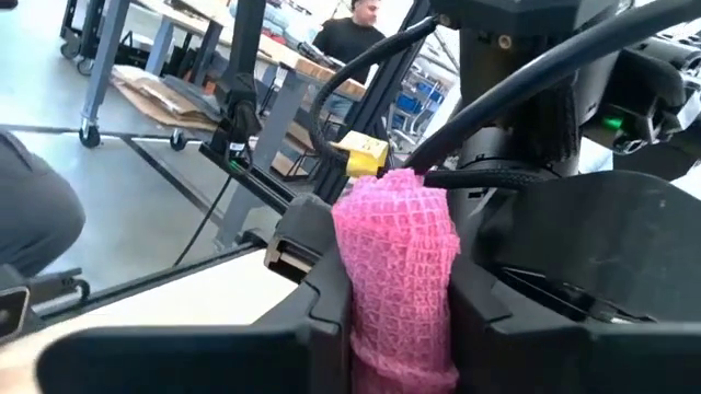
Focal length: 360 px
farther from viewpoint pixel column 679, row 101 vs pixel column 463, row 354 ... pixel column 679, row 101
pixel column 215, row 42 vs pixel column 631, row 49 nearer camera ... pixel column 631, row 49
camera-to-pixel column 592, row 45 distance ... 3 in
